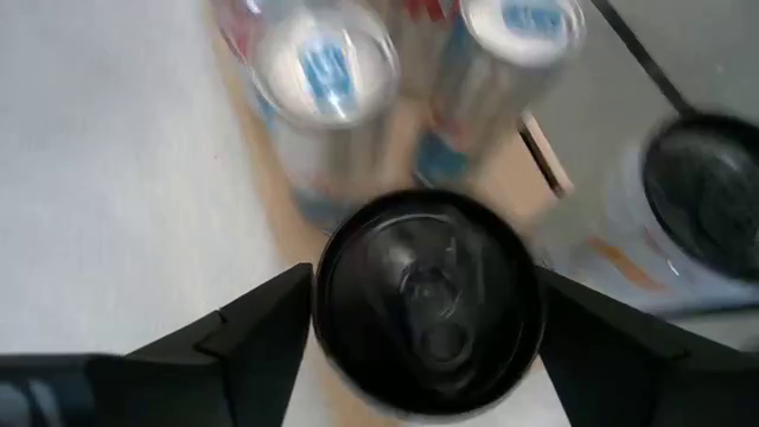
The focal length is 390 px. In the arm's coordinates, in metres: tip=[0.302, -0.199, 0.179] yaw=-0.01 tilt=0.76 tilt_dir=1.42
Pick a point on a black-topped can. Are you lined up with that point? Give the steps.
Black-topped can: at (428, 300)
Going straight down, the gripper lands at: (422, 280)
Offset right in the picture ≈ -0.002 m
Offset up in the picture ≈ -0.008 m
Picture right, in the arm's axes = (cos(yaw), sin(yaw)) = (cos(-0.01), sin(-0.01)) = (1.000, -0.010)
Picture up, in the arm's axes = (-sin(yaw), cos(yaw)) = (0.010, 1.000)
Move = offset right × picture right + offset up × picture up = -0.002 × (1.000, -0.010) + (-0.008) × (0.010, 1.000) = (-0.002, -0.008) m
Goal = tip + move = (0.302, -0.199) + (-0.002, -0.008) = (0.300, -0.207) m
Length of the move = √((-0.002)² + (-0.008)²) = 0.008 m
Lined up (within 0.02 m)? 0.008 < 0.02, so yes
